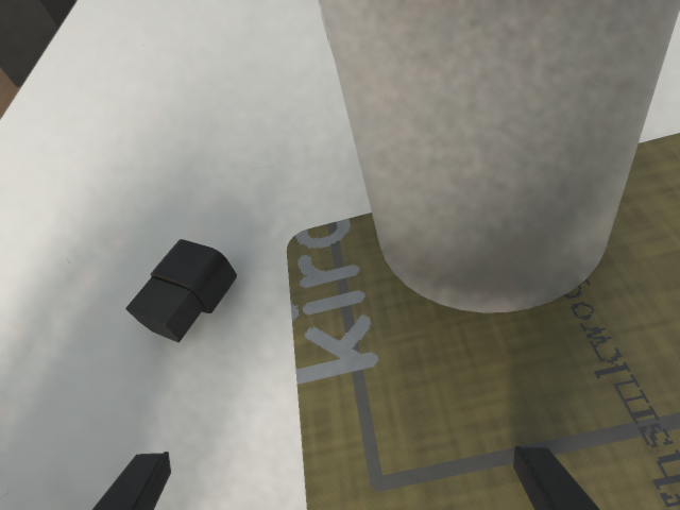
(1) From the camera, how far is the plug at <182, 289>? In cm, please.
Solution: 17.0
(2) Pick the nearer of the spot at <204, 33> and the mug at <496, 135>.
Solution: mug at <496, 135>
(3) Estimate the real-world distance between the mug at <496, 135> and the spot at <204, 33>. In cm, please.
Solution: 31.9
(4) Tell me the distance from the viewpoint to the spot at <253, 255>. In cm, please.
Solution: 19.6
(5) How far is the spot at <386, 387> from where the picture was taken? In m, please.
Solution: 0.147
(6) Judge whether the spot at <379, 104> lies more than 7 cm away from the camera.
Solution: Yep
